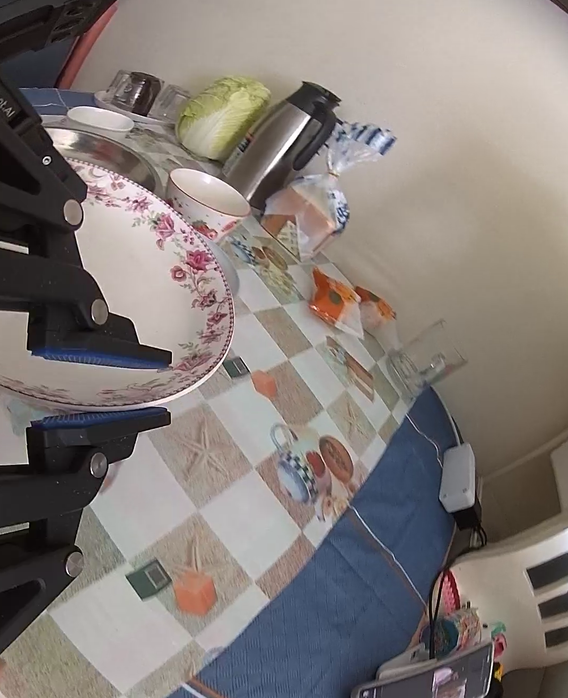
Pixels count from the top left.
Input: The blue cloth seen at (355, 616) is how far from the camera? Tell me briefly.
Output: Depth: 0.209 meters.
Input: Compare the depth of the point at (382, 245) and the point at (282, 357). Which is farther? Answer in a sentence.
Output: The point at (382, 245), it's more distant.
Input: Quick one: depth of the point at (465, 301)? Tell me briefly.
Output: Around 0.532 meters.
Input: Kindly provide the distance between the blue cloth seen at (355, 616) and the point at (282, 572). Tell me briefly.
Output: Close to 0.095 meters.
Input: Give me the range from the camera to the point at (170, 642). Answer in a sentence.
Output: Its depth is about 0.125 meters.
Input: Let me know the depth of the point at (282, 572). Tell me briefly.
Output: Approximately 0.200 meters.
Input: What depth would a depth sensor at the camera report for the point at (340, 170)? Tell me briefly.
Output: 0.475 meters or so.
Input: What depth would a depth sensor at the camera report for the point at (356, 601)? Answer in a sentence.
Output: The depth is 0.220 meters.
